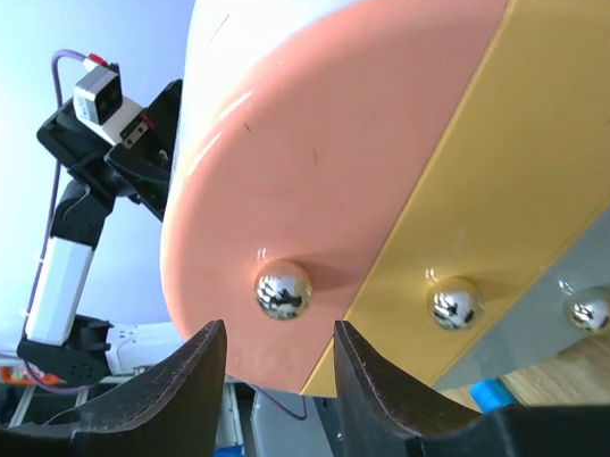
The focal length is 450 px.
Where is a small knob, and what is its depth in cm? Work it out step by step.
Position in the image: (593, 310)
Opposite edges: (587, 289), (598, 333)
Apparent span = √((598 − 587)² + (333 − 289)²) = 45 px
Real span ≈ 2.1 cm
Depth = focal length × real span / apparent span = 450 × 2.1 / 45 = 21.0 cm
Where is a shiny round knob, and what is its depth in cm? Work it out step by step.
Position in the image: (283, 288)
Opposite edges: (283, 260), (283, 320)
Apparent span = 320 − 260 = 60 px
Real span ≈ 2.2 cm
Depth = focal length × real span / apparent span = 450 × 2.2 / 60 = 16.5 cm
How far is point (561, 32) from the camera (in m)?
0.115
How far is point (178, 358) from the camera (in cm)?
10.7
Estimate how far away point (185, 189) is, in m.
0.147
